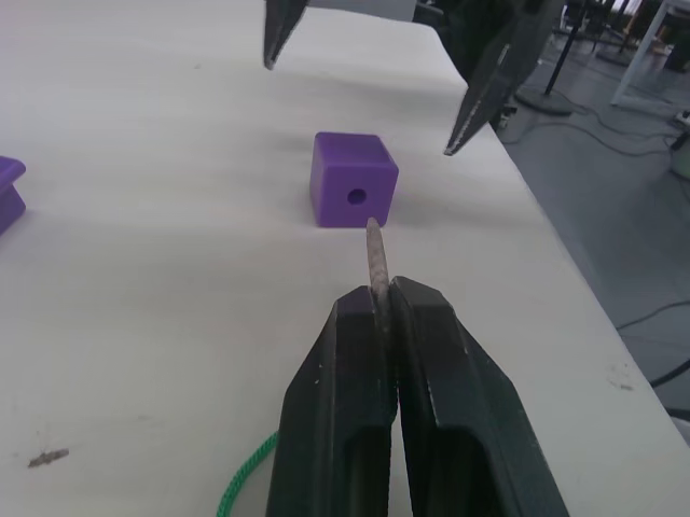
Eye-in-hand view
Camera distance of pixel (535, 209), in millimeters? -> 213 millimeters
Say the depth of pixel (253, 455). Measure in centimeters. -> 10.1 centimeters
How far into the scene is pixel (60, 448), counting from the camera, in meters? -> 0.096 meters
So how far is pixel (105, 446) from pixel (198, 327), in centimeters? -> 3.9 centimeters
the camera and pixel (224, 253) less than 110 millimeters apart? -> No
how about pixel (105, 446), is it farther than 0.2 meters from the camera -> No
